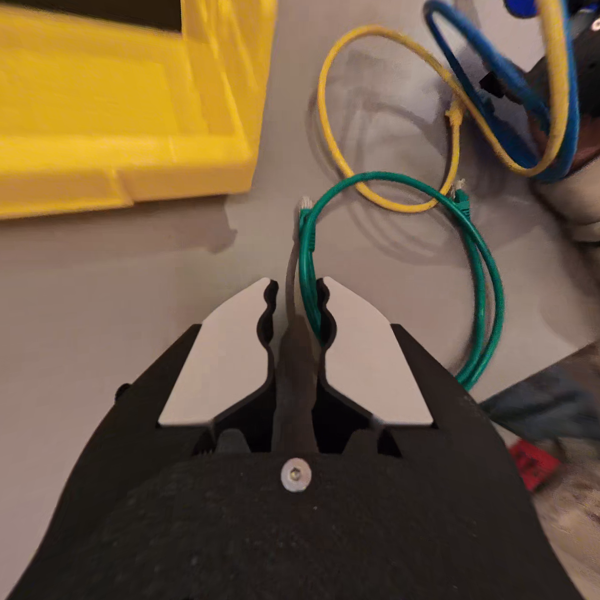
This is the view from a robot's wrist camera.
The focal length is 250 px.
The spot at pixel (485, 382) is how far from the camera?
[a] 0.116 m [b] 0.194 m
[b] 0.194 m
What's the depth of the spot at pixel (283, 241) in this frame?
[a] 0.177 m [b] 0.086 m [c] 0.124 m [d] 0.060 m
[a] 0.177 m
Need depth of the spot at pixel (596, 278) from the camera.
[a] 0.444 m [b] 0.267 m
[b] 0.267 m
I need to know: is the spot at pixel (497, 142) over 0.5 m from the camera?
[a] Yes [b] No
[b] No
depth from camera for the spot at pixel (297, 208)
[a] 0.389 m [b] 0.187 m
[b] 0.187 m
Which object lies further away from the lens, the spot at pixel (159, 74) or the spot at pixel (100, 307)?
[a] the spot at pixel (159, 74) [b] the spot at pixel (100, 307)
[a] the spot at pixel (159, 74)
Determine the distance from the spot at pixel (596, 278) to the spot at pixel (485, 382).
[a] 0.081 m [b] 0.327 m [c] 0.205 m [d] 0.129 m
[c] 0.205 m
